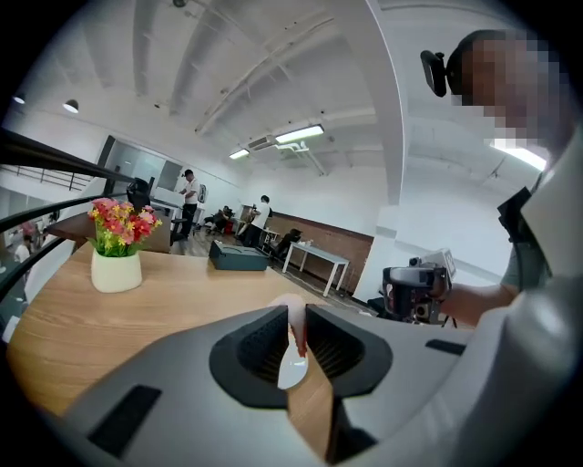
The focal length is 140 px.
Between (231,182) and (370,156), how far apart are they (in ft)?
17.590

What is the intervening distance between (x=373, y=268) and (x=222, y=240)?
419.9 cm

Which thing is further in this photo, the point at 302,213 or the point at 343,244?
the point at 302,213

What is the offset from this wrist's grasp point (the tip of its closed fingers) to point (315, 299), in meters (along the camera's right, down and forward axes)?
(0.075, 0.193, 0.408)

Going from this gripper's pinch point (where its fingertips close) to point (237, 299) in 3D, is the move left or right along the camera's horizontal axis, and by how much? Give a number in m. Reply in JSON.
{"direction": "left", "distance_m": 0.169}

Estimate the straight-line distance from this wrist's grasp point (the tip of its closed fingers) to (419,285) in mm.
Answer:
221

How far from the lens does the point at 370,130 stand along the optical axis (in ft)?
6.642

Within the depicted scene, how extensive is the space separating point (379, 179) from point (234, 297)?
3.554 m

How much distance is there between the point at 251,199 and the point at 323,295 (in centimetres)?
480.1

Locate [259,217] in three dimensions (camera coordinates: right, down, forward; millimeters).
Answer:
(-932, -524, 3535)

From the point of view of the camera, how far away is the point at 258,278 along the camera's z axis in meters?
0.543

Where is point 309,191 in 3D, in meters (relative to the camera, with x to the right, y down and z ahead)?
(0.427, -1.364, 3.919)

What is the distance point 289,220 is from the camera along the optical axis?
14.093 ft

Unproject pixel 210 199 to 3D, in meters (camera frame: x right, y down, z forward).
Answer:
(-3.435, -1.569, 5.050)

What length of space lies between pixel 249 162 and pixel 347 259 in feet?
18.271

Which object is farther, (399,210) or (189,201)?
(189,201)

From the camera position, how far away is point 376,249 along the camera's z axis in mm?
2518

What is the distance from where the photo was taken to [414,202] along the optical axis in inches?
86.29

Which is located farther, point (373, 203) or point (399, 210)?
point (373, 203)

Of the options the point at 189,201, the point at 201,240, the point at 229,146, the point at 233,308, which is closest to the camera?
the point at 233,308

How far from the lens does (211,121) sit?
299.0 centimetres

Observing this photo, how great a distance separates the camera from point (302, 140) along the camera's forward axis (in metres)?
2.641

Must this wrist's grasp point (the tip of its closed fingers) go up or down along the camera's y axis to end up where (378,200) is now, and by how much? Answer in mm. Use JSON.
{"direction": "up", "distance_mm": 882}

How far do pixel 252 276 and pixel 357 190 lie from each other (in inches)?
129.74

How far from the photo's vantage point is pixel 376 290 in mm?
2387

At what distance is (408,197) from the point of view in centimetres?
226.7

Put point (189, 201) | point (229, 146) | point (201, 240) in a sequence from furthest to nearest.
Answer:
point (229, 146), point (201, 240), point (189, 201)
